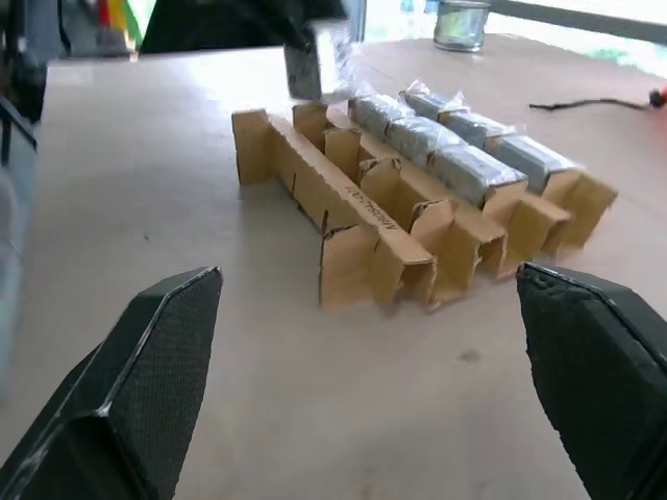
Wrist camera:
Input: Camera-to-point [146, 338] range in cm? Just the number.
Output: 6.4
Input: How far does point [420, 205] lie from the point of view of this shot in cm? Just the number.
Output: 18.7
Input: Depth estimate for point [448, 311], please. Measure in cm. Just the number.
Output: 19.6
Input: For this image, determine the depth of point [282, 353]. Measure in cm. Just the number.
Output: 17.3
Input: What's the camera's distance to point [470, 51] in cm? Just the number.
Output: 66.2
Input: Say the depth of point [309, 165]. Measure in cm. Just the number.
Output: 23.3
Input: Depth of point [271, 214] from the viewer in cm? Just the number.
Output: 26.1
